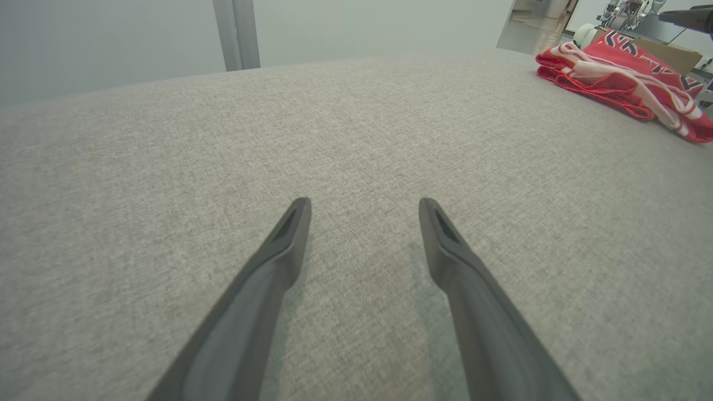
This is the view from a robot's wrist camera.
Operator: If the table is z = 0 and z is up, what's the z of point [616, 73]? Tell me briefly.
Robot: It's 2.7cm up.
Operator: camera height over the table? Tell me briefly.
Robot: The camera is at 9.0cm.
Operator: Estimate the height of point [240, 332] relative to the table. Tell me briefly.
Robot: Its height is 2.5cm.
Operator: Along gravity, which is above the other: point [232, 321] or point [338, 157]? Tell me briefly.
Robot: It's point [232, 321].
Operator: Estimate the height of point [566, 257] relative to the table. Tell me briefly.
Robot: Its height is 0.0cm.
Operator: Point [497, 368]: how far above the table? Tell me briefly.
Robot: It's 3.1cm up.
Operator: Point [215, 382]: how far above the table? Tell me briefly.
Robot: It's 2.5cm up.
